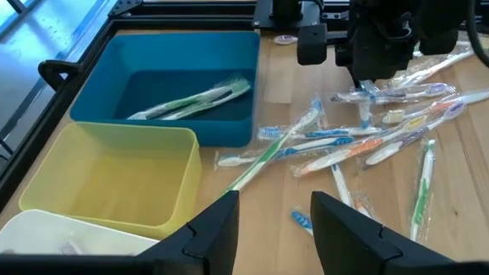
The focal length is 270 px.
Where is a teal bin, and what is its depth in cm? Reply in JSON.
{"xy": [155, 68], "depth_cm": 50.0}
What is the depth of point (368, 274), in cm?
6.4
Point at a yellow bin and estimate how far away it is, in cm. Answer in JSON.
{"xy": [116, 178], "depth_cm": 38.4}
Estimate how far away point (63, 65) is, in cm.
48.2
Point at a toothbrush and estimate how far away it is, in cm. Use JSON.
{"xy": [414, 123], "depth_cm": 38.1}
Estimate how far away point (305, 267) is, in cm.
30.3
